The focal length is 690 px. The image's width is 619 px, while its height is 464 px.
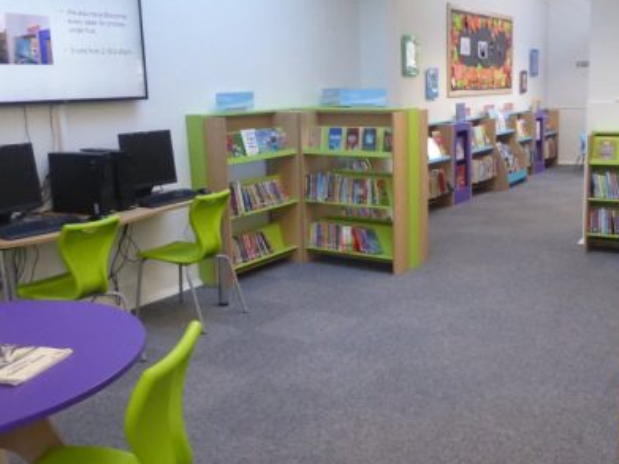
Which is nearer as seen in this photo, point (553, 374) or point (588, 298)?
point (553, 374)

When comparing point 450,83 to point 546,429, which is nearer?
point 546,429

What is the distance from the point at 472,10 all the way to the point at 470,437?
782cm

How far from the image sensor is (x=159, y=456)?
1725 millimetres

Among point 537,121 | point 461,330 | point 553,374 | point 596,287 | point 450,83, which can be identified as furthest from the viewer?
point 537,121

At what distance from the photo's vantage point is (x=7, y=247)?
11.6 feet

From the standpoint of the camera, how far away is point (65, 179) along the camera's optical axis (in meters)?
4.29

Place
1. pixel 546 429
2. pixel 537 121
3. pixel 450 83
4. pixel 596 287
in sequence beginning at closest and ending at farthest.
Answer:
pixel 546 429 < pixel 596 287 < pixel 450 83 < pixel 537 121

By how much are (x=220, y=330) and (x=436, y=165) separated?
15.9 ft

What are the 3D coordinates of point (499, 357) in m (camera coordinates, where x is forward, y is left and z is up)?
(3.91, -1.09, -0.72)

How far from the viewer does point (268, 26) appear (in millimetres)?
6078

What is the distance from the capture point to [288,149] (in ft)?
19.6

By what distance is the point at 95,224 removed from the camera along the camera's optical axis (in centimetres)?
365

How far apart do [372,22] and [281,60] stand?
1.46 metres

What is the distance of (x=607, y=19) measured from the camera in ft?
20.5

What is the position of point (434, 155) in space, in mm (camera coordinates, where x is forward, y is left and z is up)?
(8426, -1547, 938)

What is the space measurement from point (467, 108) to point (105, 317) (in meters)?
8.02

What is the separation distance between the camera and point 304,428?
3.17 m

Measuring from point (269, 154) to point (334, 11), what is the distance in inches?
79.8

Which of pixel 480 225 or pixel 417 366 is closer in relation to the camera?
pixel 417 366

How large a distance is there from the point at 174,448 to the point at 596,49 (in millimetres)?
5908

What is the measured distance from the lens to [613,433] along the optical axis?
9.79ft

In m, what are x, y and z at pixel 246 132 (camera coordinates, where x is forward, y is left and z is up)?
(5.63, 0.51, 0.81)
